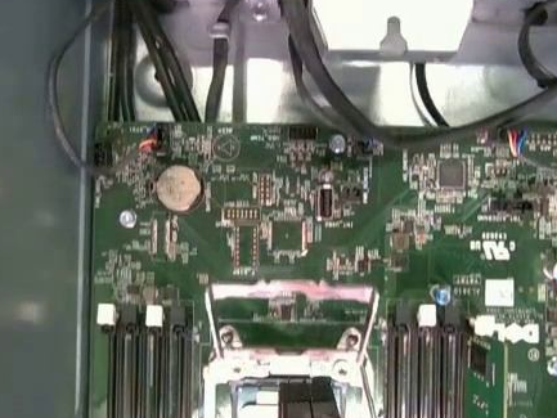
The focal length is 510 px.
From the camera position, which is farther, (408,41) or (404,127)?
(404,127)

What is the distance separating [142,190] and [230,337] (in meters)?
0.077

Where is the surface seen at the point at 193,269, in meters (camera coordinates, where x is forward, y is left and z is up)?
(0.232, 0.038, -0.027)

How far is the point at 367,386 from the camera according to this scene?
0.735 feet

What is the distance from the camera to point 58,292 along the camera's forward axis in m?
0.205

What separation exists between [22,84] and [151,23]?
0.276ft

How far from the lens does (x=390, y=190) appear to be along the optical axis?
0.231 meters

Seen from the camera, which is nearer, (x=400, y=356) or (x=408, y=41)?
(x=408, y=41)

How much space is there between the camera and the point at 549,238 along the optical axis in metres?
0.230

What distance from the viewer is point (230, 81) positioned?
247mm

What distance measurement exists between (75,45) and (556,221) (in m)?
0.225

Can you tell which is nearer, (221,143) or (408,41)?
(408,41)

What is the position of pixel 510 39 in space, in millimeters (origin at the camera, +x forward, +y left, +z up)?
(244, -112, 82)

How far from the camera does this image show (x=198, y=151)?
23.2 cm

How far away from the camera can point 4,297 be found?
164mm

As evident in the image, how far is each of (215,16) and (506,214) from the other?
0.167 metres

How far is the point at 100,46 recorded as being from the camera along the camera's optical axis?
0.238m

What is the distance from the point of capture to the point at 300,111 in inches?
9.62

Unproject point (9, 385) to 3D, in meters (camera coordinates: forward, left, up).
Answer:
(0.170, 0.089, -0.058)

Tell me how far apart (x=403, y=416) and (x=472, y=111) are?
0.475 ft

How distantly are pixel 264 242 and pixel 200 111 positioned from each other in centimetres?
7.2
